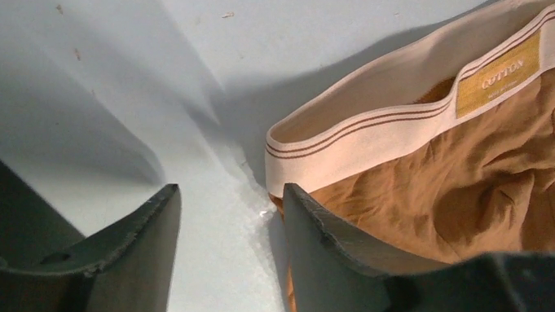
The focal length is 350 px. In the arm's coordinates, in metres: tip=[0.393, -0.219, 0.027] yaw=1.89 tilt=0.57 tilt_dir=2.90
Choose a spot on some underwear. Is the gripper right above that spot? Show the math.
Underwear: at (429, 150)
Where the gripper would land: (218, 174)
Gap right in the picture ~ 0.107 m
Gap up in the picture ~ 0.004 m
Picture right, in the arm's axes = (cos(yaw), sin(yaw)) = (cos(1.89), sin(1.89)) = (-0.314, 0.949)
Picture up, in the arm's axes = (-sin(yaw), cos(yaw)) = (-0.949, -0.314)
Move = gap right * picture right + gap up * picture up = 0.107 * (-0.314, 0.949) + 0.004 * (-0.949, -0.314) = (-0.037, 0.100) m
New position = tip + move = (0.393, -0.219) + (-0.037, 0.100) = (0.356, -0.119) m
Distance to move = sqrt((-0.037)**2 + 0.100**2) = 0.107 m
Lined up (within 0.02 m)? 0.107 >= 0.02, so no
